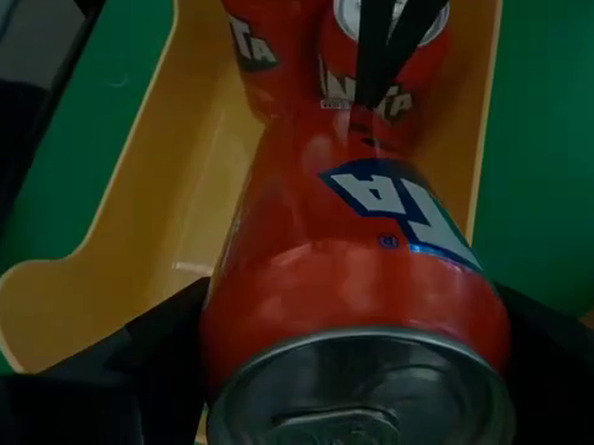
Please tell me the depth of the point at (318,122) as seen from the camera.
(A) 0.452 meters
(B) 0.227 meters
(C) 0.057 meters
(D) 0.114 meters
(D)
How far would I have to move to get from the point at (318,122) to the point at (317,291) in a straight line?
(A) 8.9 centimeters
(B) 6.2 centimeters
(B)
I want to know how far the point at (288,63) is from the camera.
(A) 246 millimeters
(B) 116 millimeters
(A)
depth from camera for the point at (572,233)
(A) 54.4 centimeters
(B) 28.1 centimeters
(B)
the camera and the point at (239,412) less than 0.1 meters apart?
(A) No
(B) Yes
(B)
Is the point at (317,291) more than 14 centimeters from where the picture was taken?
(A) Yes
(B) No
(B)
